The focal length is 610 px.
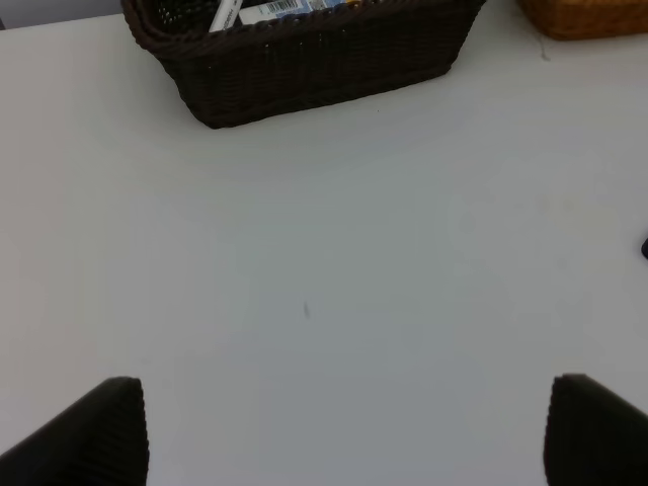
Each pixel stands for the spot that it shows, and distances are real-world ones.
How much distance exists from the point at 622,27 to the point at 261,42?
340 millimetres

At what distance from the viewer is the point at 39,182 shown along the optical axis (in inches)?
18.39

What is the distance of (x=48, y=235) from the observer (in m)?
0.439

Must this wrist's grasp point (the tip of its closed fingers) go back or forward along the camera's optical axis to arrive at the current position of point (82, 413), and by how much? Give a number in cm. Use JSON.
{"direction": "back", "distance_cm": 2.1}

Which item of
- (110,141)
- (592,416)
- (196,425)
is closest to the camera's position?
(592,416)

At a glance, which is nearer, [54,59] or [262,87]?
[262,87]

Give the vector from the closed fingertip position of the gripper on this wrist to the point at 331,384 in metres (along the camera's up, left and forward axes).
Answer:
(-0.054, 0.002, 0.251)

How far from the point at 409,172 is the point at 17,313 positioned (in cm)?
29.1

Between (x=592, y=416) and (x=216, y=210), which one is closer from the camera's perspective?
(x=592, y=416)

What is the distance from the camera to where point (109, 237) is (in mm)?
438

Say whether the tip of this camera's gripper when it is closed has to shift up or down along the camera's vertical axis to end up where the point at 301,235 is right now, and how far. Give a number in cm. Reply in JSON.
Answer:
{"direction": "up", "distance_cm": 3.8}

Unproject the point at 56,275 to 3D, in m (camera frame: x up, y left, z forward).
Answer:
(-0.020, 0.185, 0.420)

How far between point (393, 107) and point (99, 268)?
0.868 ft

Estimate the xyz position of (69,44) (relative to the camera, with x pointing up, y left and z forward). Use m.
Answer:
(0.184, 0.236, 0.562)

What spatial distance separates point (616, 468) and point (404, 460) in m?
0.267

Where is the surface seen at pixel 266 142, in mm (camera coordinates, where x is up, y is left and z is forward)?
(84, 50, 492)

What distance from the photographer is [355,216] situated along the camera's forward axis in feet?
1.472

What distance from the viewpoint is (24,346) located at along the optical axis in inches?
15.34

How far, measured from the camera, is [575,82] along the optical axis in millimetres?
532

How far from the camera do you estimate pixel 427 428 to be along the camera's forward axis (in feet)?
1.176

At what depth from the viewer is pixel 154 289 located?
1.355 ft

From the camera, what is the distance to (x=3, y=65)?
21.48 inches

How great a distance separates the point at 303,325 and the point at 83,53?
0.341 metres

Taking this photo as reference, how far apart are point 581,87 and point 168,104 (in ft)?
1.148

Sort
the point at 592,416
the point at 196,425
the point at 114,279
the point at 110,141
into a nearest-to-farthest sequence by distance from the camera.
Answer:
the point at 592,416 → the point at 196,425 → the point at 114,279 → the point at 110,141

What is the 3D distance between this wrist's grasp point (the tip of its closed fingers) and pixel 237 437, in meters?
0.252
